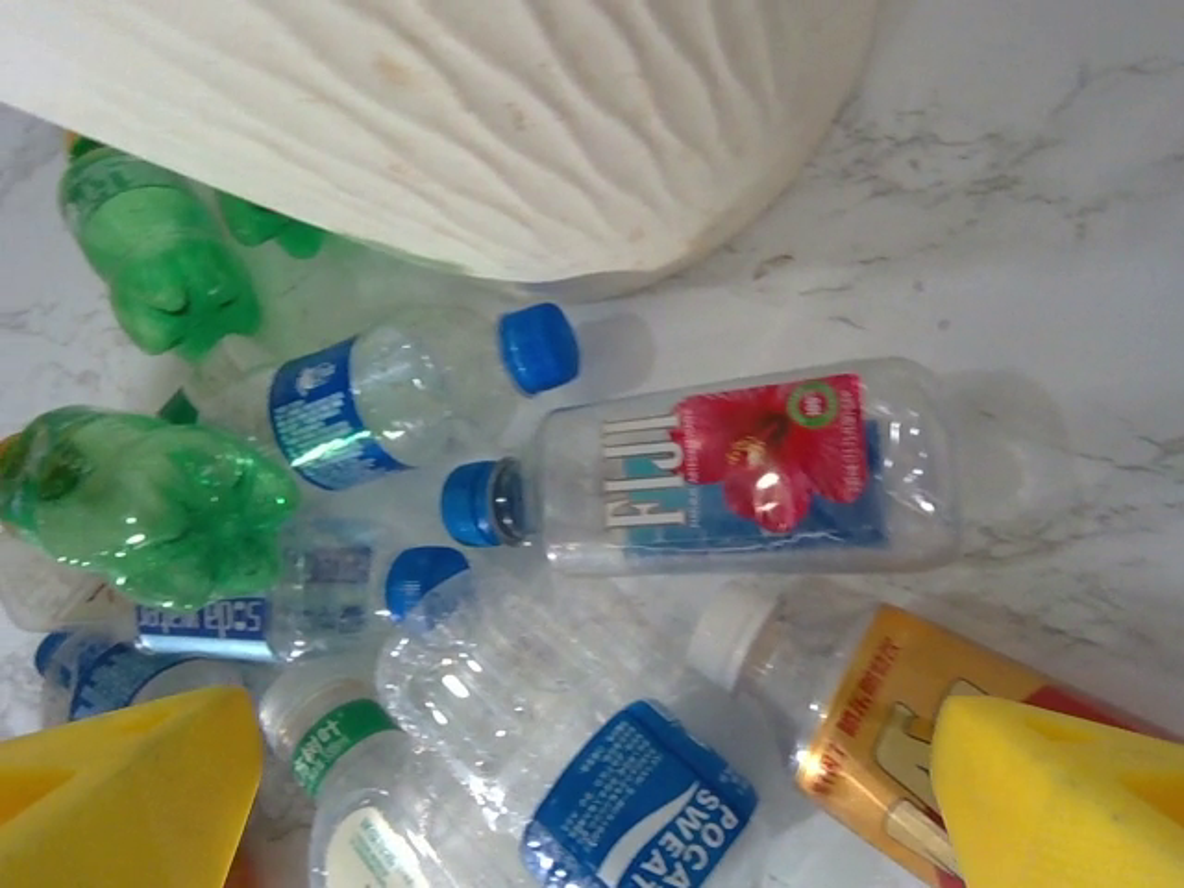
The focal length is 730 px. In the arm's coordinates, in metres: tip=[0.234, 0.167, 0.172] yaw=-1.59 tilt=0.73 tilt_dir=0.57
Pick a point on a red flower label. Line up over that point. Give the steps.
Red flower label: pixel (740, 472)
Going straight down, the gripper lands at: (795, 641)
Error right in the image ≈ -0.010 m
Error up in the image ≈ 0.046 m
Image right, in the arm's axes = (cos(yaw), sin(yaw)) = (cos(-1.59), sin(-1.59)) = (-0.019, -1.000)
Image up, in the arm's axes = (-sin(yaw), cos(yaw)) = (1.000, -0.019)
Move = error right × image right + error up × image up = -0.010 × (-0.019, -1.000) + 0.046 × (1.000, -0.019) = (0.046, 0.009) m
Goal = tip + move = (0.234, 0.167) + (0.046, 0.009) = (0.280, 0.176) m
Distance to move = √(0.046² + 0.009²) = 0.047 m
Lined up before the move (within 0.02 m)? 0.047 ≥ 0.02, so no
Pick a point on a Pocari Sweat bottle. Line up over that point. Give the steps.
Pocari Sweat bottle: pixel (555, 740)
Going straight down, the gripper lands at: (795, 641)
Error right in the image ≈ -0.078 m
Error up in the image ≈ -0.036 m
Image right, in the arm's axes = (cos(yaw), sin(yaw)) = (cos(-1.59), sin(-1.59)) = (-0.019, -1.000)
Image up, in the arm's axes = (-sin(yaw), cos(yaw)) = (1.000, -0.019)
Move = error right × image right + error up × image up = -0.078 × (-0.019, -1.000) + (-0.036) × (1.000, -0.019) = (-0.035, 0.079) m
Goal = tip + move = (0.234, 0.167) + (-0.035, 0.079) = (0.199, 0.246) m
Distance to move = √((-0.035)² + 0.079²) = 0.086 m
Lined up before the move (within 0.02 m)? 0.086 ≥ 0.02, so no
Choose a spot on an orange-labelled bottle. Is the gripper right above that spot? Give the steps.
Orange-labelled bottle: pixel (870, 724)
Going straight down, the gripper lands at: (795, 641)
Error right in the image ≈ 0.020 m
Error up in the image ≈ -0.017 m
Image right, in the arm's axes = (cos(yaw), sin(yaw)) = (cos(-1.59), sin(-1.59)) = (-0.019, -1.000)
Image up, in the arm's axes = (-sin(yaw), cos(yaw)) = (1.000, -0.019)
Move = error right × image right + error up × image up = 0.020 × (-0.019, -1.000) + (-0.017) × (1.000, -0.019) = (-0.017, -0.020) m
Goal = tip + move = (0.234, 0.167) + (-0.017, -0.020) = (0.217, 0.147) m
Distance to move = √((-0.017)² + (-0.020)²) = 0.026 m
Lined up (within 0.02 m)? 0.026 ≥ 0.02, so no
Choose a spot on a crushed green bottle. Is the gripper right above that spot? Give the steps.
Crushed green bottle: pixel (141, 502)
Going straight down, the gripper lands at: (795, 641)
Error right in the image ≈ -0.183 m
Error up in the image ≈ 0.039 m
Image right, in the arm's axes = (cos(yaw), sin(yaw)) = (cos(-1.59), sin(-1.59)) = (-0.019, -1.000)
Image up, in the arm's axes = (-sin(yaw), cos(yaw)) = (1.000, -0.019)
Move = error right × image right + error up × image up = -0.183 × (-0.019, -1.000) + 0.039 × (1.000, -0.019) = (0.042, 0.182) m
Goal = tip + move = (0.234, 0.167) + (0.042, 0.182) = (0.276, 0.349) m
Distance to move = √(0.042² + 0.182²) = 0.187 m
Lined up (within 0.02 m)? 0.187 ≥ 0.02, so no
